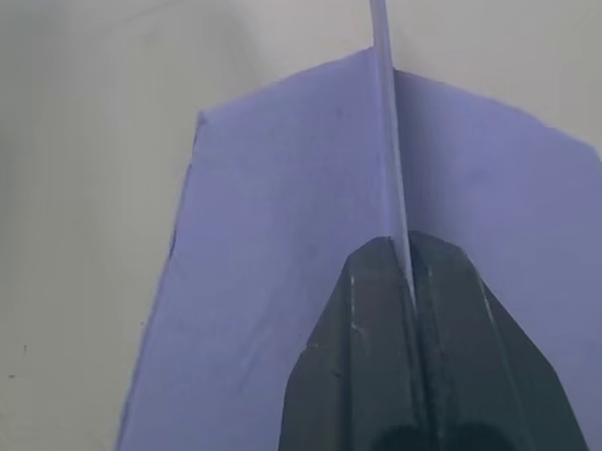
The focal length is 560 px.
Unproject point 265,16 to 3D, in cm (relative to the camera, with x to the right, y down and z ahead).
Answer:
(-1.2, -6.9, 18.3)

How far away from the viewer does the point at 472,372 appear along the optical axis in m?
0.06

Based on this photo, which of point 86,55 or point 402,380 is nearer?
point 402,380

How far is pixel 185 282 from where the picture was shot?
0.12 m

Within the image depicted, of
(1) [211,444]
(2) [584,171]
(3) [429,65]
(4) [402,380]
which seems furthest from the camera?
(3) [429,65]

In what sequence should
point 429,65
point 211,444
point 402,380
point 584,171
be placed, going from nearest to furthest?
point 402,380
point 211,444
point 584,171
point 429,65

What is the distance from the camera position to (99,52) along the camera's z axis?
18.1 centimetres

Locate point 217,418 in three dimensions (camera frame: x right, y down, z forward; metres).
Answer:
(-0.014, 0.033, 0.099)

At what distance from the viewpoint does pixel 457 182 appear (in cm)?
12.3

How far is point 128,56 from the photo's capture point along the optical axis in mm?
178

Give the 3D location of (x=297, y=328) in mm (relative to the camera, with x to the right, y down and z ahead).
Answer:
(0, 19, 105)

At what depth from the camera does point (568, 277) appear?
109mm

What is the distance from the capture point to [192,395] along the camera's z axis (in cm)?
10.2

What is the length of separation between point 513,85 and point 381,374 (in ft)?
0.38

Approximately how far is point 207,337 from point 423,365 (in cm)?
5.5

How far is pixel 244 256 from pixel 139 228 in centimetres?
3.0

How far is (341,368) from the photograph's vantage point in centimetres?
6.4

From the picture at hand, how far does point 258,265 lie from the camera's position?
0.12 m

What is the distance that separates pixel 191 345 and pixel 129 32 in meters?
0.12

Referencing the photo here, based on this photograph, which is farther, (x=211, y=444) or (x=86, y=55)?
(x=86, y=55)

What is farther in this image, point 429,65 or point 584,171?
point 429,65

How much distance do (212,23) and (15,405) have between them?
0.13 meters

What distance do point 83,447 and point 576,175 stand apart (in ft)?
0.38
